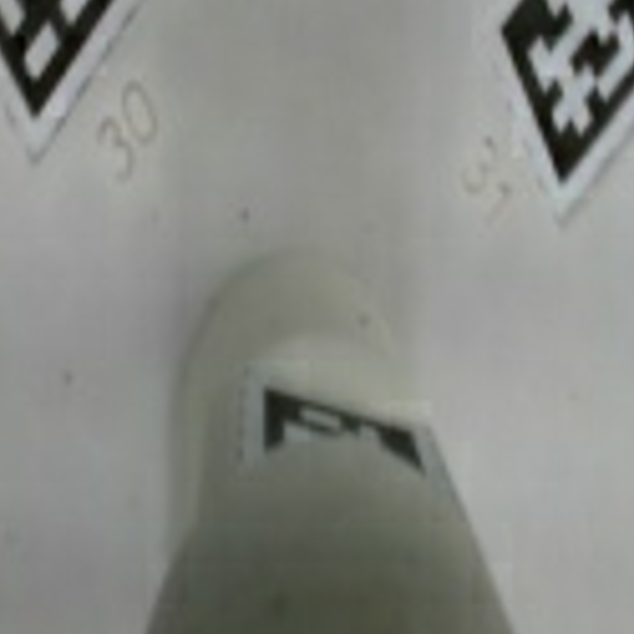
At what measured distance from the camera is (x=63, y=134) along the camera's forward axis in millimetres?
123

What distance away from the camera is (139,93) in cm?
12.3

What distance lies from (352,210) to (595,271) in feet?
0.141

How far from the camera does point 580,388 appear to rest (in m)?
0.143

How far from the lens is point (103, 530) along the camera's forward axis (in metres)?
0.134

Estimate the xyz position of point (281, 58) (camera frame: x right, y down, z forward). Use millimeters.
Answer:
(-6, -23, 126)

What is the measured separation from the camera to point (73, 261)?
0.126 metres

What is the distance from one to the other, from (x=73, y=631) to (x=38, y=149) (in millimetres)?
47

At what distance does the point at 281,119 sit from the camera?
127 millimetres

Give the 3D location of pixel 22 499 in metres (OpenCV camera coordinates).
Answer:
(-0.049, 0.017, 0.131)

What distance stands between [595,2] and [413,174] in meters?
0.033

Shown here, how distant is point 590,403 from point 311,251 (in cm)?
5.3

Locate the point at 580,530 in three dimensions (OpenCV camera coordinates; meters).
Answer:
(0.048, 0.022, 0.148)

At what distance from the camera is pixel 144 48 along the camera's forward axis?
122 millimetres

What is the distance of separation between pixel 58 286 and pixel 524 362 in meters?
0.079

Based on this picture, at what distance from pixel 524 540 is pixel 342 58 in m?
0.060

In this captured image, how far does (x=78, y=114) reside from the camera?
12.2cm

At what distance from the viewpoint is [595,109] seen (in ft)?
0.442
